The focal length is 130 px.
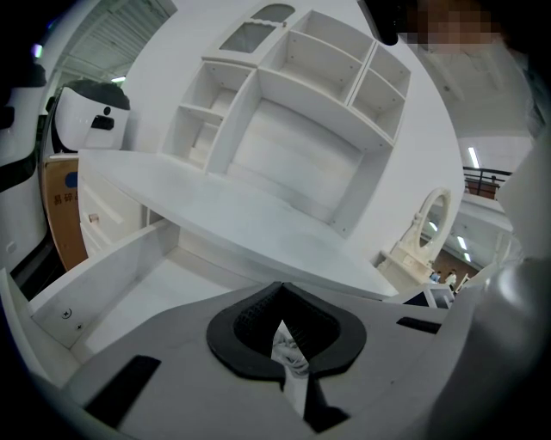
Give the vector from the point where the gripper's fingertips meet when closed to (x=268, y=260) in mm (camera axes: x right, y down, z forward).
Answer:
(-21, 4, 70)

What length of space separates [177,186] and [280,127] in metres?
0.617

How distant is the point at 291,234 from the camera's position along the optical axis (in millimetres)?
313

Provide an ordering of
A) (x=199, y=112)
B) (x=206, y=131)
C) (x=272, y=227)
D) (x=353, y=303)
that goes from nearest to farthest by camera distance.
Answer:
(x=353, y=303)
(x=272, y=227)
(x=199, y=112)
(x=206, y=131)

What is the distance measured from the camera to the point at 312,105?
0.467 meters

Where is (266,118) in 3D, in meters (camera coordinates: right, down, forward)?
(-0.061, -0.558, 0.600)

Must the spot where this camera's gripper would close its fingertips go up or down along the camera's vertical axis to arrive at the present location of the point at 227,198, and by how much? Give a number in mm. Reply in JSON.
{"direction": "up", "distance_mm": 113}

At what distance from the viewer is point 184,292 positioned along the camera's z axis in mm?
183

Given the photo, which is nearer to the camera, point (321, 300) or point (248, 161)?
point (321, 300)

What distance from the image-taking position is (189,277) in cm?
21.4

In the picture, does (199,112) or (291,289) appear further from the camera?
(199,112)

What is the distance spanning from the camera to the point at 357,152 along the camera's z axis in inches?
25.73

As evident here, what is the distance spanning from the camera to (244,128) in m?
0.596

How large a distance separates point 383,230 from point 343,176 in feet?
1.748

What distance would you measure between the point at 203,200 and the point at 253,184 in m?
0.479

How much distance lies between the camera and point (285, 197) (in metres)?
0.720

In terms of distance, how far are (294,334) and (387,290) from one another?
0.337m

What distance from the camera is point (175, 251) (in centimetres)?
24.1

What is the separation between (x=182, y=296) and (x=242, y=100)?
2.179 ft

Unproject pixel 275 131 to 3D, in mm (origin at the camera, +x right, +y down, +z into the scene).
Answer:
(-14, -485, 624)

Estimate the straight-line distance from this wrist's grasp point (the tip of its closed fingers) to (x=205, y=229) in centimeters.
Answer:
12.5

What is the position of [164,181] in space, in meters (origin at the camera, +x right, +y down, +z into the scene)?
(-0.248, -0.085, 0.228)

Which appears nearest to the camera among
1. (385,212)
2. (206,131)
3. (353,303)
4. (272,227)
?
(353,303)

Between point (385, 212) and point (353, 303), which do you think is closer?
point (353, 303)

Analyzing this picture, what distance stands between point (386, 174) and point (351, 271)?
807 millimetres

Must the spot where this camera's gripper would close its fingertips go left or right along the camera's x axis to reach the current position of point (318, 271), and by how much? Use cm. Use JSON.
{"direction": "right", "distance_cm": 6.0}

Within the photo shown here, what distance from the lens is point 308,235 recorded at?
1.233 ft
